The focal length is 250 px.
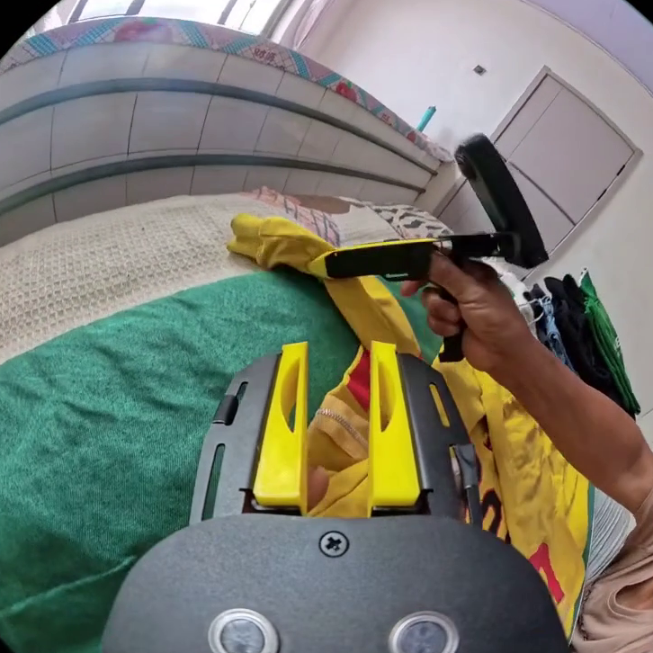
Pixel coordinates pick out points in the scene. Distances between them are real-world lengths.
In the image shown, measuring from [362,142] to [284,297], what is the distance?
156.7 cm

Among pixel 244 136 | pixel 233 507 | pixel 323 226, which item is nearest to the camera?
pixel 233 507

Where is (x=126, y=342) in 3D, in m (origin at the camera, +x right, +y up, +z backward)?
(-0.181, -0.010, -0.188)

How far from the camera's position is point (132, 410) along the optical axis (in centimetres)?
15.9

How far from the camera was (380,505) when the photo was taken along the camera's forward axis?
58 mm

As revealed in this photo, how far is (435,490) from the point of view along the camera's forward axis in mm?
57

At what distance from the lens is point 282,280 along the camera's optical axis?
32.5 centimetres

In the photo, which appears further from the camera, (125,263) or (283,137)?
(283,137)

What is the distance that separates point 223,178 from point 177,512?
1182 mm

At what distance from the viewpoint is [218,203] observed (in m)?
0.441

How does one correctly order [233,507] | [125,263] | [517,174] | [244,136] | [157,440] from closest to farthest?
[233,507], [157,440], [125,263], [244,136], [517,174]

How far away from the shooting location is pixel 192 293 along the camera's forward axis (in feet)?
0.845

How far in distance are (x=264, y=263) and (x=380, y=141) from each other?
5.495 feet

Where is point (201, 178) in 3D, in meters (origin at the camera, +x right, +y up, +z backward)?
(-0.513, 0.612, -0.878)

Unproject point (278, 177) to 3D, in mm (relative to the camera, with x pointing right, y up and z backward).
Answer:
(-253, 766, -1174)

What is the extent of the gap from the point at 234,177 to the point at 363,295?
3.407ft

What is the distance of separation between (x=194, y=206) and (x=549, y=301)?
1123 mm

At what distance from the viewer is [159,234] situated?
0.326 metres

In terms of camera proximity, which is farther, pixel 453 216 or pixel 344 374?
pixel 453 216

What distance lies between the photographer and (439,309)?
20.1 cm

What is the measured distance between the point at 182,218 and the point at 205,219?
41mm

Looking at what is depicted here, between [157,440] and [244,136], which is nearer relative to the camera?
[157,440]

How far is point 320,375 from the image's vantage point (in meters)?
0.257
